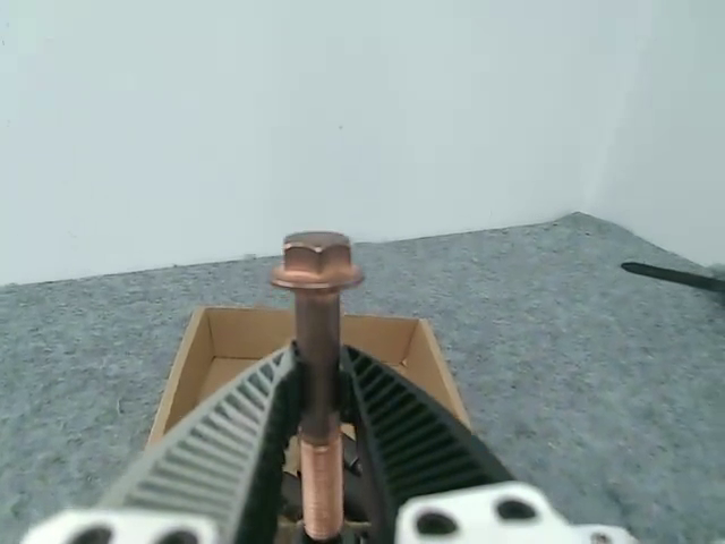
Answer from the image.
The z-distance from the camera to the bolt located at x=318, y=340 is 11.7 centimeters.
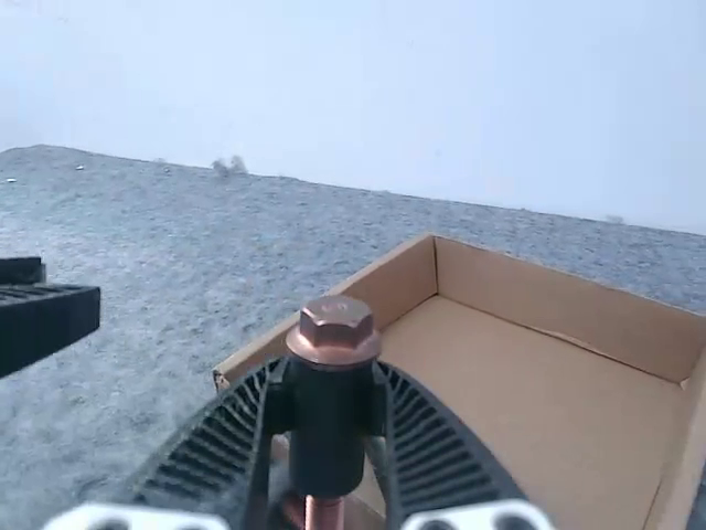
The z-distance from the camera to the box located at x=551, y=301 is 25.8 centimeters.
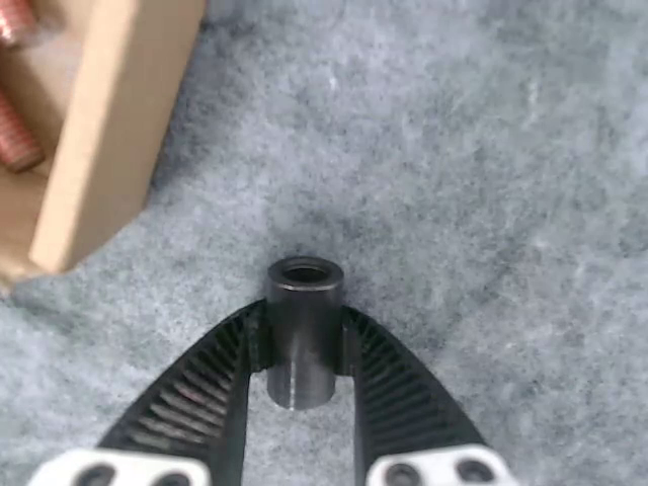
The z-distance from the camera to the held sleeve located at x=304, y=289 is 10.2 centimeters.
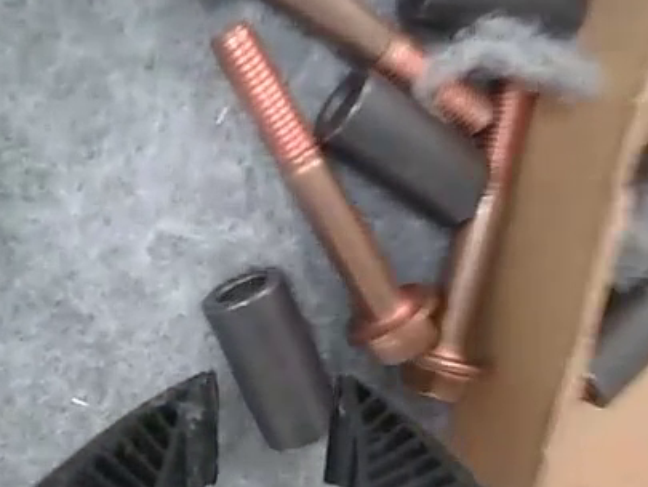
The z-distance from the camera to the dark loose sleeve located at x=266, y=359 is 14.5 centimeters.
